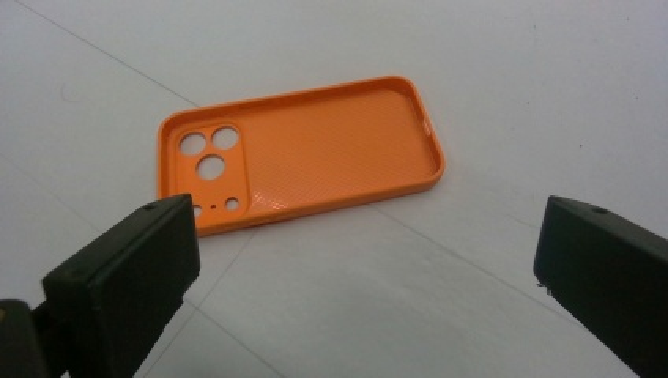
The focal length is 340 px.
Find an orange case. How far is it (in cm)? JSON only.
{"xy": [337, 148], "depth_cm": 20.2}
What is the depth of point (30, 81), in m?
0.235
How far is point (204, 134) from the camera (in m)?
0.209
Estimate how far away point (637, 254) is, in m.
0.064
